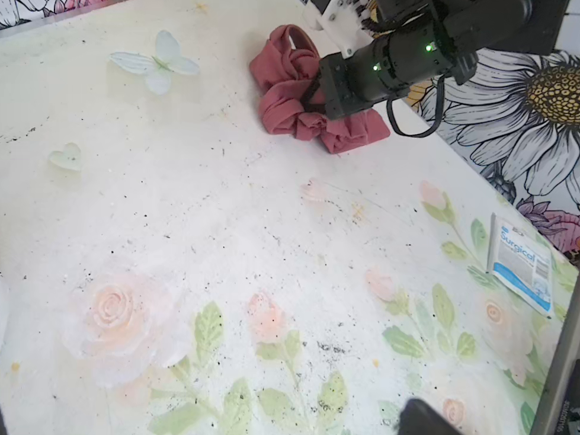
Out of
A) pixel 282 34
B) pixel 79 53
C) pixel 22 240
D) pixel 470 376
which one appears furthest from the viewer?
pixel 282 34

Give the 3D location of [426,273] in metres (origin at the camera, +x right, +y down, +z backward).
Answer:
(0.161, 0.064, -0.549)

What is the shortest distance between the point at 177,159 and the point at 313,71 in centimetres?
21.6

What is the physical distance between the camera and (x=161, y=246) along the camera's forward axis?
391 millimetres

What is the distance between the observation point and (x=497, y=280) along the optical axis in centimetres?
60.4

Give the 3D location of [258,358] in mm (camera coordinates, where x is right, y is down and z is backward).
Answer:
(-34, 126, -391)

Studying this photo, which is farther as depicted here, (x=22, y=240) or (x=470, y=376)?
(x=470, y=376)

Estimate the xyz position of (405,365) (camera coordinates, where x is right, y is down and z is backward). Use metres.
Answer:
(0.116, 0.147, -0.469)

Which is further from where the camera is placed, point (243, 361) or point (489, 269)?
point (489, 269)

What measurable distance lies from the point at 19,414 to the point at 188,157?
289 mm

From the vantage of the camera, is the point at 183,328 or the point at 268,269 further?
the point at 268,269

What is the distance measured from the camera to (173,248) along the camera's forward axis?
0.396 metres

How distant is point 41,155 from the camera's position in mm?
369

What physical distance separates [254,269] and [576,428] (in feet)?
1.294

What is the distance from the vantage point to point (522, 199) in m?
0.774

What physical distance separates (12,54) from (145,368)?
14.27 inches

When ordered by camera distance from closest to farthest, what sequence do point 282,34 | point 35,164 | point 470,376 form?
point 35,164
point 470,376
point 282,34

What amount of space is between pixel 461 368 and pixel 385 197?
0.208m

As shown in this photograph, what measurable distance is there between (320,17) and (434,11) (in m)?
0.142

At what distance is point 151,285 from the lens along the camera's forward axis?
368mm

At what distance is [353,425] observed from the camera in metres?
0.409

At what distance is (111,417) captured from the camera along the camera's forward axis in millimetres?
307

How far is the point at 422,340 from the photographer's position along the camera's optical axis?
1.627 ft
